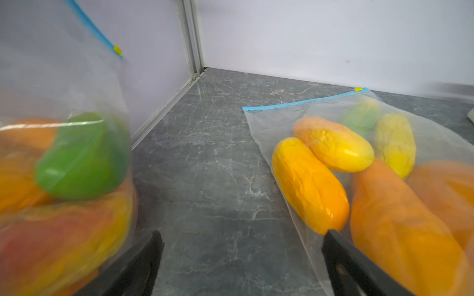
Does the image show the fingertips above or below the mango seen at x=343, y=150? below
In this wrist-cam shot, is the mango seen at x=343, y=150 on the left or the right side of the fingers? right
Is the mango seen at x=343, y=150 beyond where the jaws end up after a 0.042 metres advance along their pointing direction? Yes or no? yes
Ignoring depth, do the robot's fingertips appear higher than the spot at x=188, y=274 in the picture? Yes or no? yes
